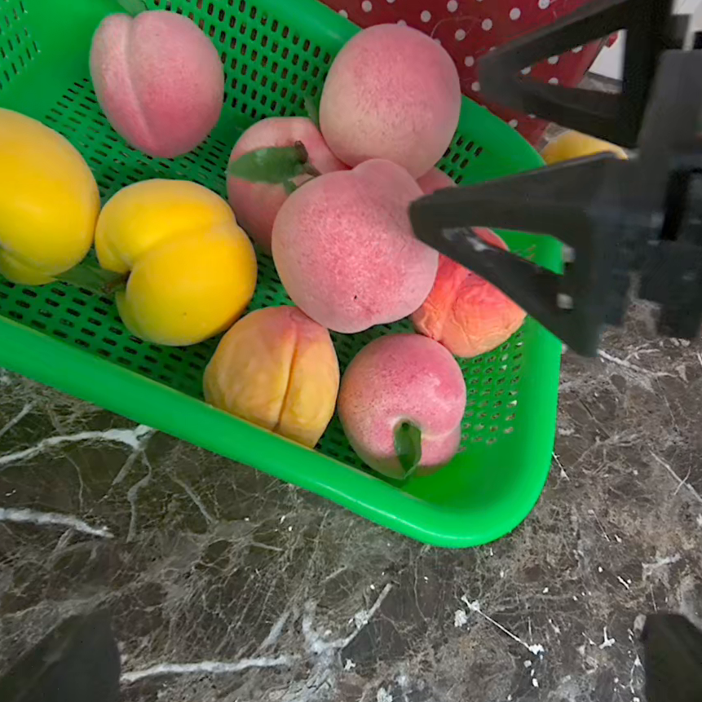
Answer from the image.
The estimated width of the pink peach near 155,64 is 7.3 centimeters.
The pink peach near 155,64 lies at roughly 30.6 centimeters from the camera.
